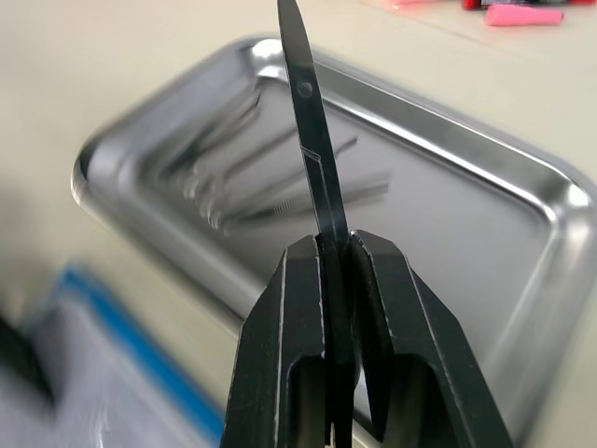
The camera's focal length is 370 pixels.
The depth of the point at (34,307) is 20.7 cm.
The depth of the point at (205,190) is 25.6 cm.
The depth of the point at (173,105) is 27.4 cm.
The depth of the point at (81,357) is 18.9 cm.
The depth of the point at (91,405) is 17.8 cm.
